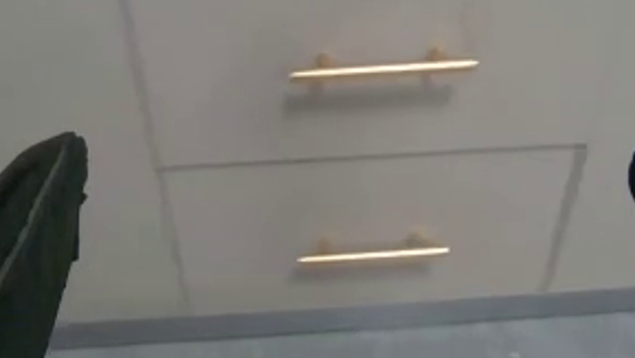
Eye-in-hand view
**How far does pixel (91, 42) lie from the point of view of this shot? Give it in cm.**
Roughly 61.6 centimetres from the viewpoint.

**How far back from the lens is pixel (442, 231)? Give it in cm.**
Roughly 83.2 centimetres from the viewpoint.

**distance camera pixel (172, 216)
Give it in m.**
About 0.766 metres.

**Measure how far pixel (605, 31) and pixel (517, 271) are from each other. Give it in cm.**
Just about 34.0 centimetres.

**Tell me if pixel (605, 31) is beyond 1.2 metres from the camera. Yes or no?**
No

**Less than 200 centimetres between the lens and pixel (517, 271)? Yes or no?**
Yes

